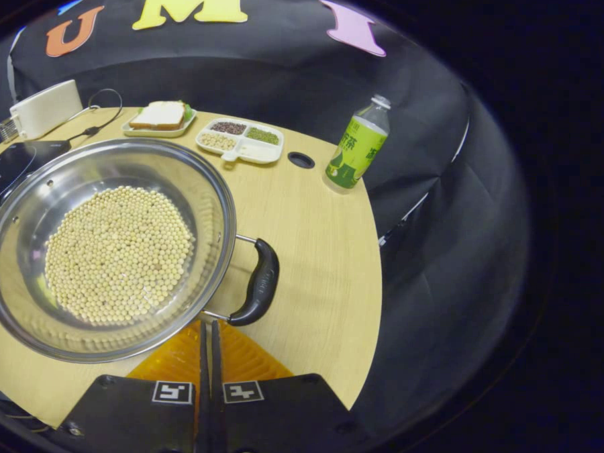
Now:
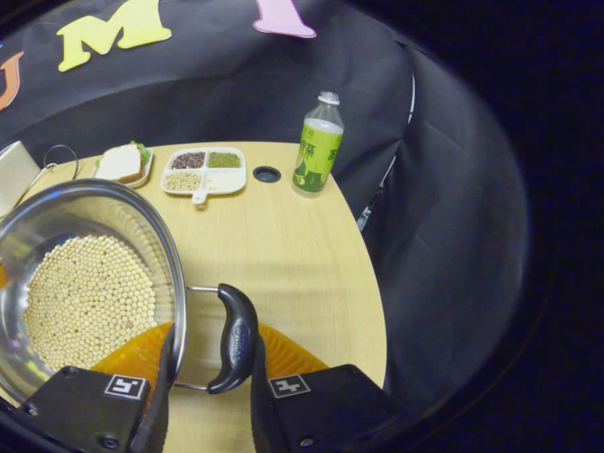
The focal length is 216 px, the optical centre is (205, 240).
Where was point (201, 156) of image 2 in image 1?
[242, 127]
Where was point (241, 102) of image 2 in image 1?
[296, 94]
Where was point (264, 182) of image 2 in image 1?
[296, 165]
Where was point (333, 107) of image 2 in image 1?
[384, 110]
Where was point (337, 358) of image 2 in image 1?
[322, 360]
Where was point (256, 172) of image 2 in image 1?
[291, 155]
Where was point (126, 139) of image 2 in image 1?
[174, 97]
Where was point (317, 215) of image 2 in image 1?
[341, 209]
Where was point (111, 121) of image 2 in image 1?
[166, 80]
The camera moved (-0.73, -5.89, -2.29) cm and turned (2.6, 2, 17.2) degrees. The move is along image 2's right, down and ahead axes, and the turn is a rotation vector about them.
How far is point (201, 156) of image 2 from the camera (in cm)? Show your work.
Same point in image 1: (242, 127)
Lens distortion: too large to triangulate
Depth by eye ≈ 44.9 cm
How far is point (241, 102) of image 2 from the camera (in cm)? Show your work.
Same point in image 1: (296, 94)
Lens distortion: too large to triangulate
Depth by eye ≈ 49.1 cm
